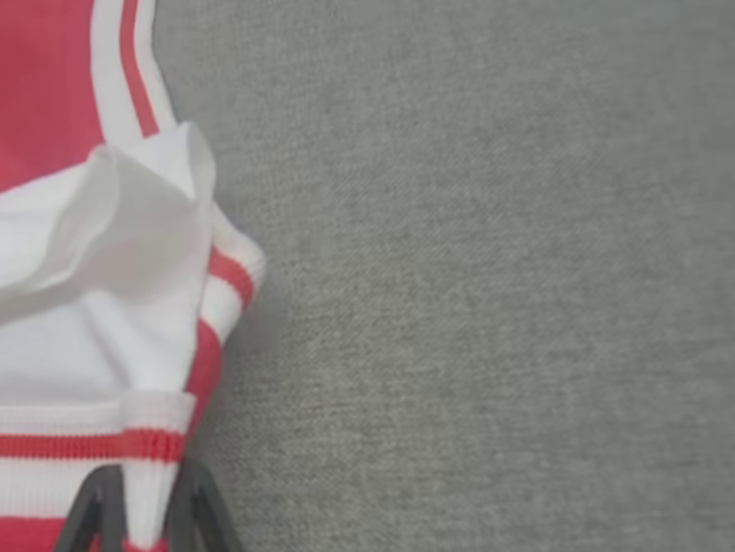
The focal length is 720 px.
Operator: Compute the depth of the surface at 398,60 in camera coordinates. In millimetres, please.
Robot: 171 millimeters.
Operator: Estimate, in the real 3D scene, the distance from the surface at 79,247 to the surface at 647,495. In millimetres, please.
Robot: 89 millimeters.
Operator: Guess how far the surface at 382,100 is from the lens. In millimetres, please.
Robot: 163 millimeters.
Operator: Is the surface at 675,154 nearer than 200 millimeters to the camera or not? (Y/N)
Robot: Y.
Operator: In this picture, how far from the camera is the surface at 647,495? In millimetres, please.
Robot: 113 millimeters.
